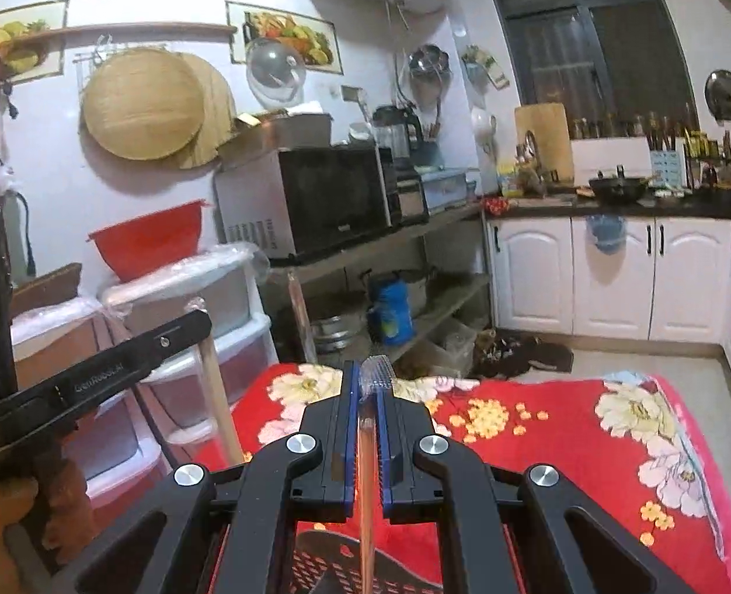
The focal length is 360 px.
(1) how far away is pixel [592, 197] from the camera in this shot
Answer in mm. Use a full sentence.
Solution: The camera is separated from pixel [592, 197] by 1445mm.
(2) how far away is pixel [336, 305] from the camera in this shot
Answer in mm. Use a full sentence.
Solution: The camera is separated from pixel [336, 305] by 1006mm.
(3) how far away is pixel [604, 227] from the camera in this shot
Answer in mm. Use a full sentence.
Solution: The camera is separated from pixel [604, 227] by 1250mm.
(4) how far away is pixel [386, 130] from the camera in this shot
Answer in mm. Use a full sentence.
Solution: The camera is separated from pixel [386, 130] by 1167mm.
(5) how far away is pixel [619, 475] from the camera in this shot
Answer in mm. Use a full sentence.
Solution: The camera is separated from pixel [619, 475] by 319mm.
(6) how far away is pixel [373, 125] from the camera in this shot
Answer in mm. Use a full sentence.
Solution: The camera is separated from pixel [373, 125] by 1188mm.
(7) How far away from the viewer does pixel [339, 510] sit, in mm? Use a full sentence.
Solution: The distance from the camera to pixel [339, 510] is 65mm.
